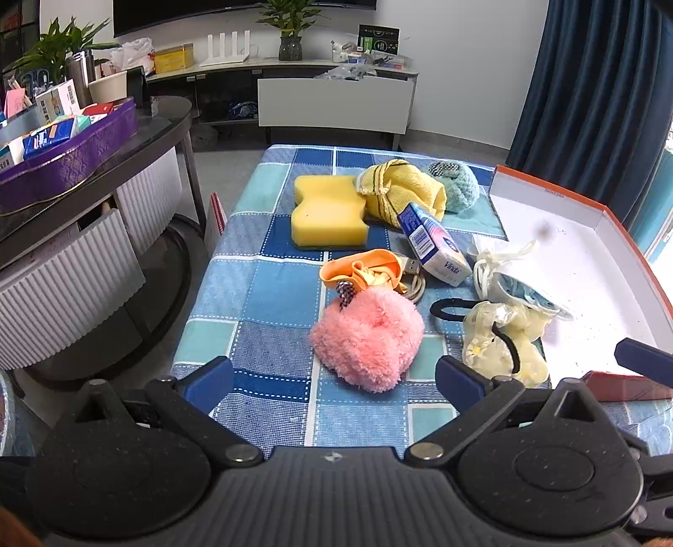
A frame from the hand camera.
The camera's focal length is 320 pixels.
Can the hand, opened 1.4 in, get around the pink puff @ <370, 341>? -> no
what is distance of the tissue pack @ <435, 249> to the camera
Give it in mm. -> 221 mm
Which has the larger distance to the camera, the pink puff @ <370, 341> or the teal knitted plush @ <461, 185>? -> the teal knitted plush
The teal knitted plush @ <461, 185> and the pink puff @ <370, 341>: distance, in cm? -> 22.9 cm
